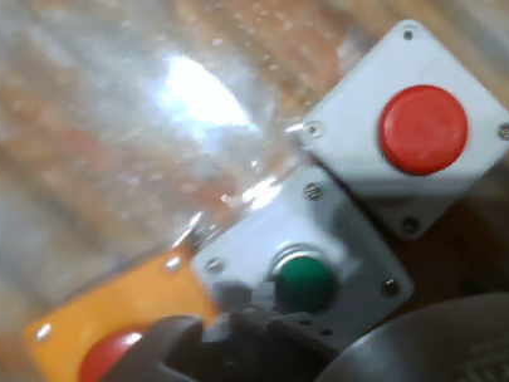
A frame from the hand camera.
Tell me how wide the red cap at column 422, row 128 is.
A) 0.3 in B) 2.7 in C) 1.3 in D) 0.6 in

C) 1.3 in

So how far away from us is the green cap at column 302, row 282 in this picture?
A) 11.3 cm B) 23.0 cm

B) 23.0 cm

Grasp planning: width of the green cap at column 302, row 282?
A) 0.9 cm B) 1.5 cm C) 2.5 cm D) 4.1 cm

C) 2.5 cm

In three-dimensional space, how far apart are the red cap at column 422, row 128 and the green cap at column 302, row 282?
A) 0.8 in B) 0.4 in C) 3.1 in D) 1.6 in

C) 3.1 in

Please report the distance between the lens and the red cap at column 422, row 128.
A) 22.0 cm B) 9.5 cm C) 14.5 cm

A) 22.0 cm

